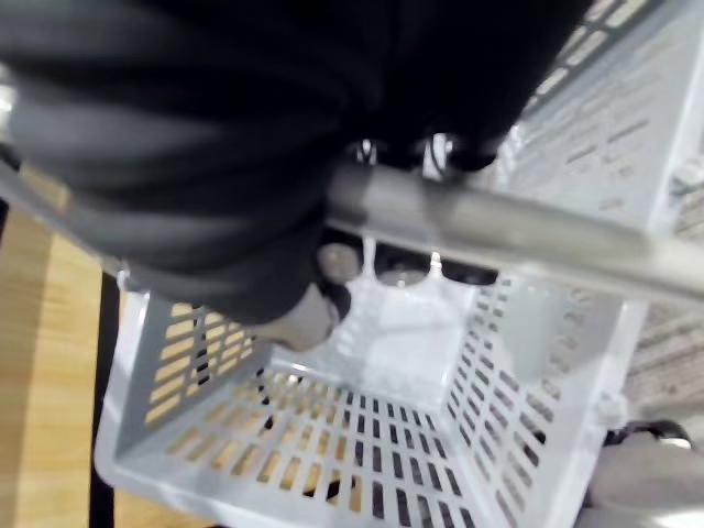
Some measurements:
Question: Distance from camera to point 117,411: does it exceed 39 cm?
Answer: No.

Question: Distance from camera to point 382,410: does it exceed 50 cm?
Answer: No.

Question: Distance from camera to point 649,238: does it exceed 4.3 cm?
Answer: Yes.

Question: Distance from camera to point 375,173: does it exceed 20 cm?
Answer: No.

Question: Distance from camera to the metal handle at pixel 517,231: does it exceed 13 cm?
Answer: No.

